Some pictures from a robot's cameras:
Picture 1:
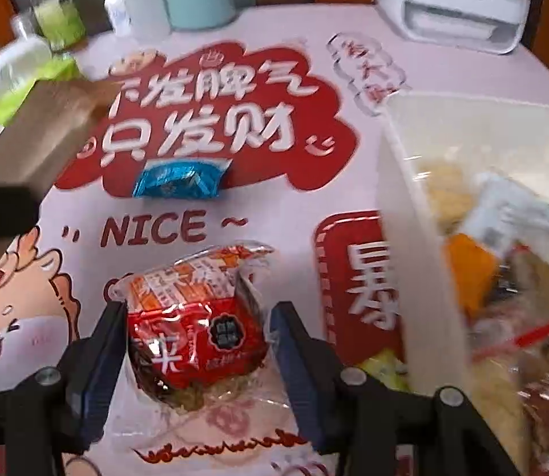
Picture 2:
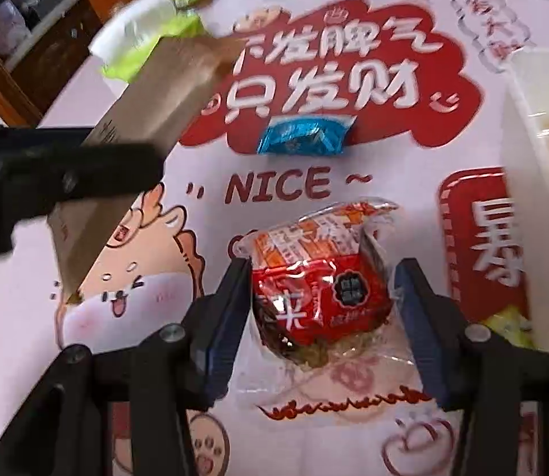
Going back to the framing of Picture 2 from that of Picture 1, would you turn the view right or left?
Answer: left
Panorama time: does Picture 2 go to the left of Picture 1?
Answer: yes
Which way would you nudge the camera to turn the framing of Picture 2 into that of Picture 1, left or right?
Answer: right
